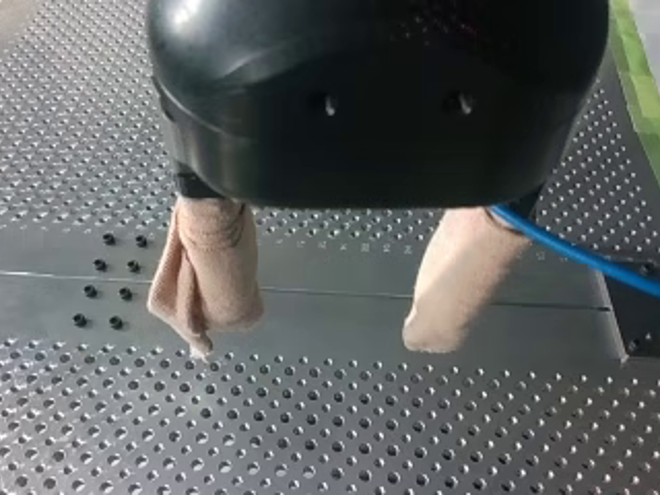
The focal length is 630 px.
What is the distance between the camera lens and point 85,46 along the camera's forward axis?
30.55 inches

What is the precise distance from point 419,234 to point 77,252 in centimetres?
31.7

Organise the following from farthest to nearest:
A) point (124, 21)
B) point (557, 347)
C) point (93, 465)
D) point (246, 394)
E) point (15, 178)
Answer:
point (124, 21) > point (15, 178) > point (557, 347) > point (246, 394) > point (93, 465)

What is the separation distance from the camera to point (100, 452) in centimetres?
44.3

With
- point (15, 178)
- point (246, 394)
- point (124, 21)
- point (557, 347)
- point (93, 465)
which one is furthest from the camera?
point (124, 21)

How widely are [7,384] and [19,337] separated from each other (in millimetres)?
43

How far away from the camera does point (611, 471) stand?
45.1 cm

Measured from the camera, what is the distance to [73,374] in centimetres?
48.4

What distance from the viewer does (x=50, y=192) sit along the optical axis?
0.612 metres

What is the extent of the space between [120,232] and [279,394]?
0.747 ft

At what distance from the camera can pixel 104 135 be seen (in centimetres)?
67.2

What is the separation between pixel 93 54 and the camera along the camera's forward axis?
76.6 cm

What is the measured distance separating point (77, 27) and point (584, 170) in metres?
0.635

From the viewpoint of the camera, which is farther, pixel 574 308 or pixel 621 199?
pixel 621 199

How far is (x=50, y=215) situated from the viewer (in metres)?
0.592

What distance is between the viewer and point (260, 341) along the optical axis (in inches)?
20.09

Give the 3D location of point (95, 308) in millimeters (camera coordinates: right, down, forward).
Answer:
(-199, 52, 524)

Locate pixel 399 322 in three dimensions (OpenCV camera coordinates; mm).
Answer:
(58, 63, 528)

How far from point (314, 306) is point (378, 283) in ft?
0.203

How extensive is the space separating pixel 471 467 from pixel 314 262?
0.218 m

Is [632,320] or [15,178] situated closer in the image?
[632,320]

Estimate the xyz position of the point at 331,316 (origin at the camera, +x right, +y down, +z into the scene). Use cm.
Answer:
(0.1, 5.9, 52.9)

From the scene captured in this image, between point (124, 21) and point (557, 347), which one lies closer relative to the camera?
point (557, 347)
